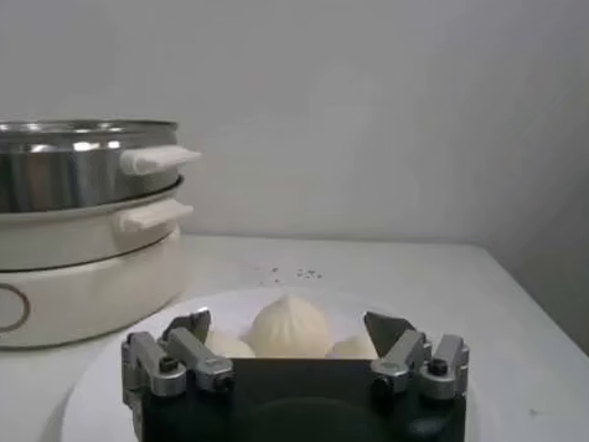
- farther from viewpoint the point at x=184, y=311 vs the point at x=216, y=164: The point at x=216, y=164.
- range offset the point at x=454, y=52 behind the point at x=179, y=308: 22 cm.
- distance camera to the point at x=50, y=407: 33 cm.
